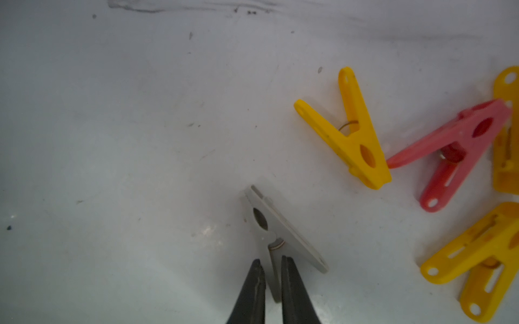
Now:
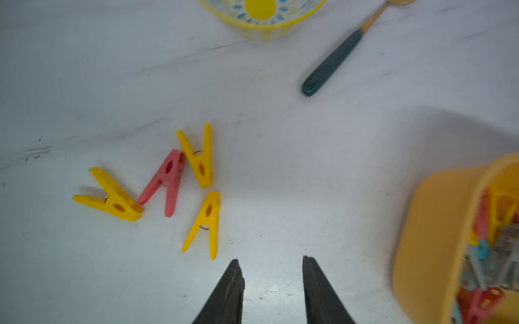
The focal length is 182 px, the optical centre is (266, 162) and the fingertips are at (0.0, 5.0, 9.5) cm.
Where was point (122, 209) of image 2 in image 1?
[371, 162]
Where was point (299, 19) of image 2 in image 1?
out of view
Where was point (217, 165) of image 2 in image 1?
out of view
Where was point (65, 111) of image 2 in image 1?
out of view
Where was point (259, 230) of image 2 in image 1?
out of view
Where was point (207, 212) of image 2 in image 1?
[511, 242]
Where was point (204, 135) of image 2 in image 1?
out of view
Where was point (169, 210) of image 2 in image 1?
[435, 200]
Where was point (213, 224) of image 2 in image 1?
[510, 263]
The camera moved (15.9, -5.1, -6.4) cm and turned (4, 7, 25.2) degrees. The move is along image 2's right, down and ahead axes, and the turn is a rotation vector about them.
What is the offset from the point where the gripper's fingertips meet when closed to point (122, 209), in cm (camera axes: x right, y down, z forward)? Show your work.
In image 1: (371, 162)
Lens distortion: small
With the camera's turn undone = (371, 162) rotated by (-4, -7, -25.2) degrees = (337, 137)
Parallax in x = 337 − 122 = 215 px
Pixels from centre = 337 − 266 = 71 px
Depth = (focal length × move right − pixels from centre × move ahead) ÷ parallax = (182 × 15.9 − 71 × (-6.4)) ÷ 215 = (2893.8 − (-454.4)) ÷ 215 = 3348.2 ÷ 215 = 15.6 cm
Right of the camera ≈ -12.4 cm
Down from the camera ≈ 3.8 cm
From the fingertips = (right, down, depth) − fingertips = (-12.4, 3.8, 15.6) − (0.0, 5.0, 9.5) = (-12.4, -1.2, 6.1) cm
Would closing now pinch that exact spot? no
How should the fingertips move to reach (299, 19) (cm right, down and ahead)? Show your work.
In image 1: out of view, so can't triangulate
Estimated depth ≈ 16.4 cm
Right of the camera ≈ 3.0 cm
Down from the camera ≈ -12.1 cm
From the fingertips = (right, down, depth) − fingertips = (3.0, -12.1, 16.4) − (0.0, 5.0, 9.5) = (3.0, -17.1, 6.9) cm
Would closing now pinch that exact spot? no
